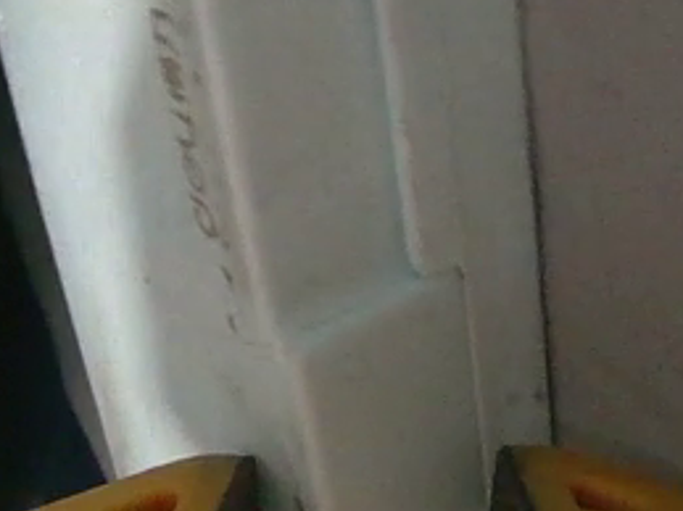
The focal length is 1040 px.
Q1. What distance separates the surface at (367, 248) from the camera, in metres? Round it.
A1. 0.08 metres.

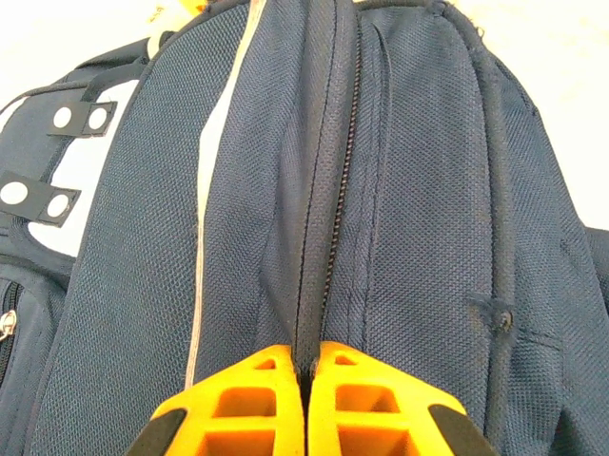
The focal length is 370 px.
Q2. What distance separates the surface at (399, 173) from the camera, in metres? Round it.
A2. 0.11 metres.

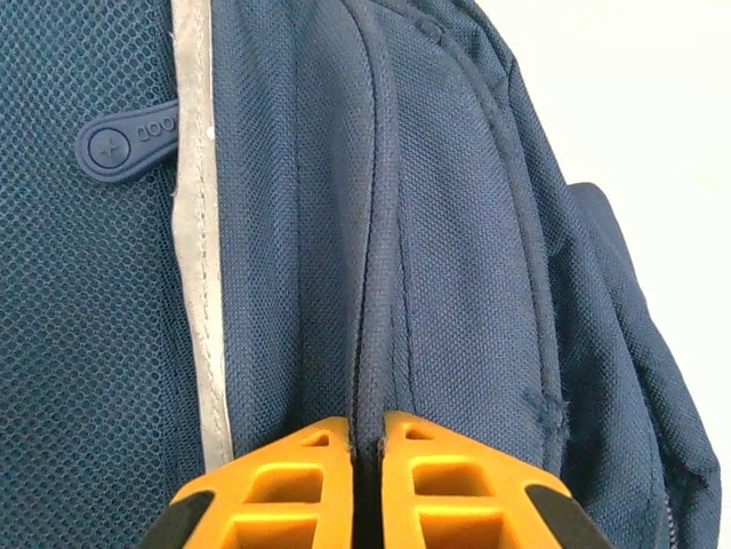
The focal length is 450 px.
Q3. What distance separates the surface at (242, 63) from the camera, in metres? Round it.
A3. 0.10 metres.

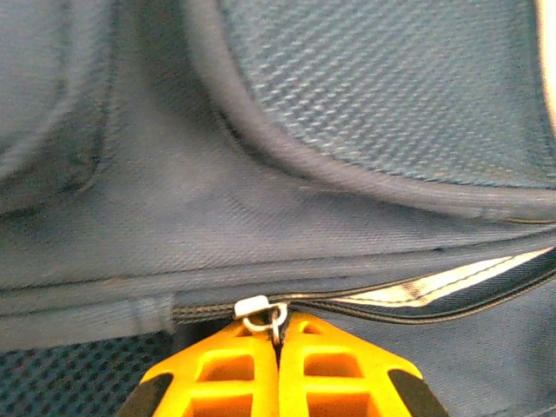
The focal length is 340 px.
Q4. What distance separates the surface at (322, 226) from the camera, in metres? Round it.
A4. 0.08 metres.

